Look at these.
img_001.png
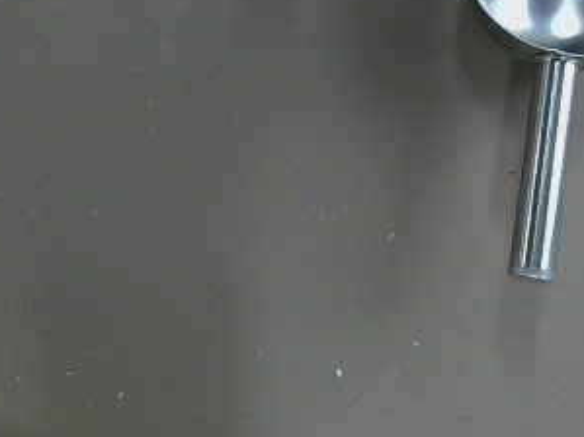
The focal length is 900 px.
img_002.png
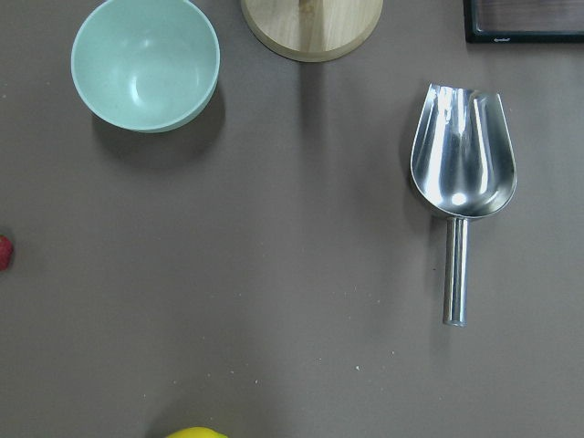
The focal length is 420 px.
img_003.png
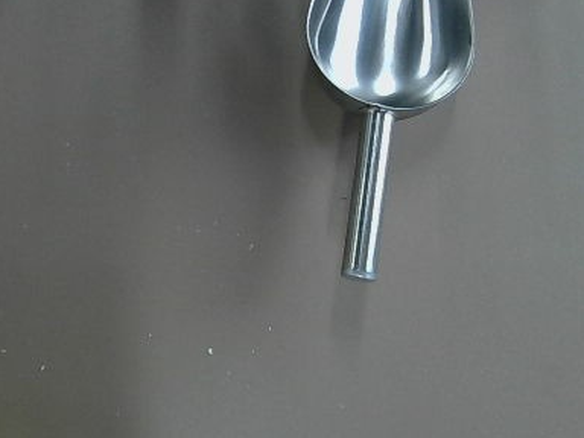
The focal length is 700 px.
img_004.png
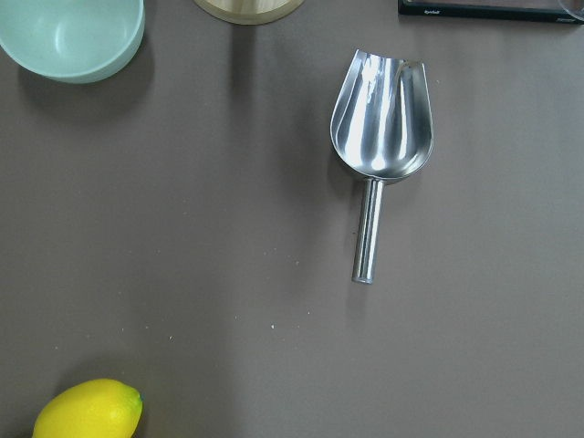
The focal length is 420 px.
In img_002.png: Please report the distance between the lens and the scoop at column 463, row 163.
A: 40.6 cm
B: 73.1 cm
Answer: A
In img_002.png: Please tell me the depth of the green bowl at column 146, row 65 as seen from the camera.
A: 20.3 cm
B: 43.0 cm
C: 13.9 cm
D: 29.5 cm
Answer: B
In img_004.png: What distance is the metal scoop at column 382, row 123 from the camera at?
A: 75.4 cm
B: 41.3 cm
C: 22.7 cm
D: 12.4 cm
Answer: B
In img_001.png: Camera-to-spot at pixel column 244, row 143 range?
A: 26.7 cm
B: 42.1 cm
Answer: B
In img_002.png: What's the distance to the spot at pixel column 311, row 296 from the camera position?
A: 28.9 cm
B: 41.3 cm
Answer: B
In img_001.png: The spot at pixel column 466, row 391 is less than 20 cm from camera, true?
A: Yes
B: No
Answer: B
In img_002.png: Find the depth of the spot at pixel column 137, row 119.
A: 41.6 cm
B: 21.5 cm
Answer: A
